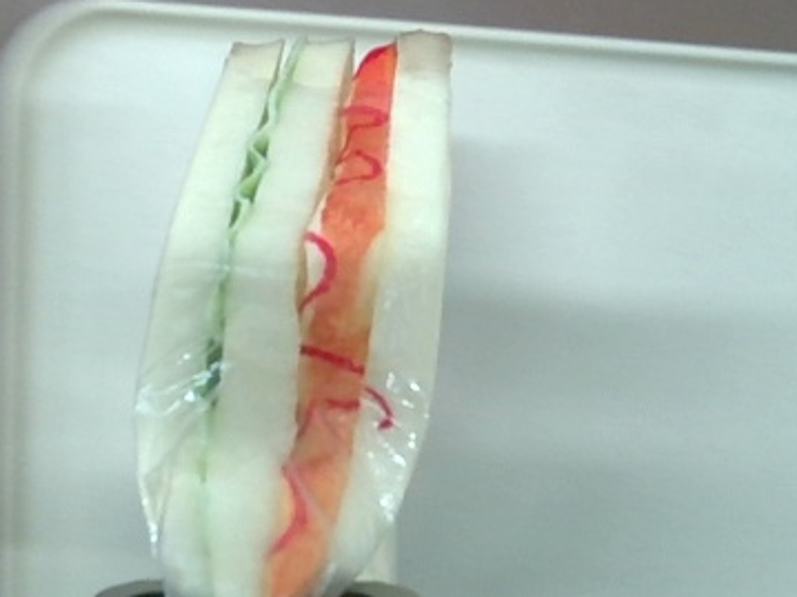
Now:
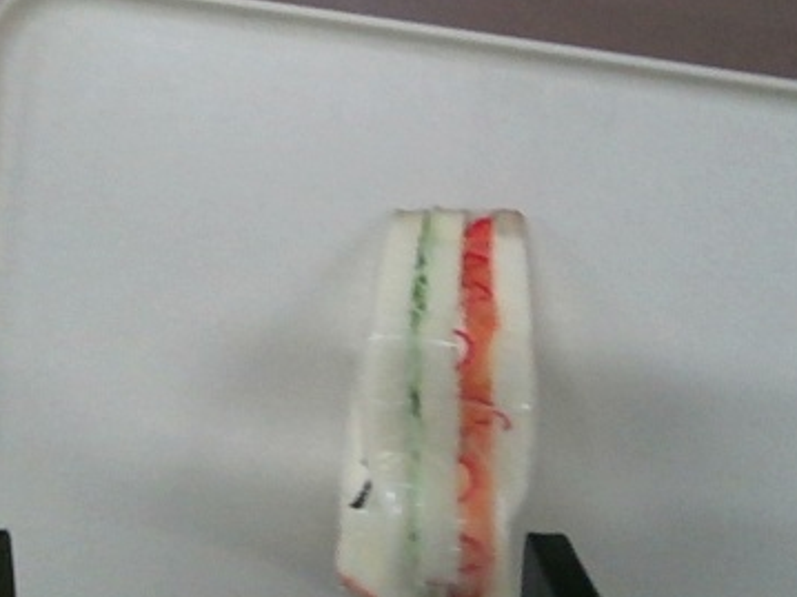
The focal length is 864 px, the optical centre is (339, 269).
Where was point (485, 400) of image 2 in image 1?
moved
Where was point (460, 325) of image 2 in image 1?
moved
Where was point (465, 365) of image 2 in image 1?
moved
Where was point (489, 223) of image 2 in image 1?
moved
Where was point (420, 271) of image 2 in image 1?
moved
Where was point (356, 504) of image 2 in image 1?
moved
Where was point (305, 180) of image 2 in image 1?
hidden
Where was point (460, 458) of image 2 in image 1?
moved
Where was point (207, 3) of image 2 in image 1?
[258, 19]
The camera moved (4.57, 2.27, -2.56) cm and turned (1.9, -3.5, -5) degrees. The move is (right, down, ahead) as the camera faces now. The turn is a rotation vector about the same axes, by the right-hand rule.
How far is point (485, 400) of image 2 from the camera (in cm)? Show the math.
Same point in image 1: it moved, so can't triangulate
Depth ≈ 27.0 cm
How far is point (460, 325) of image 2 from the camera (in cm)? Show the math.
Same point in image 1: it moved, so can't triangulate
Depth ≈ 27.9 cm
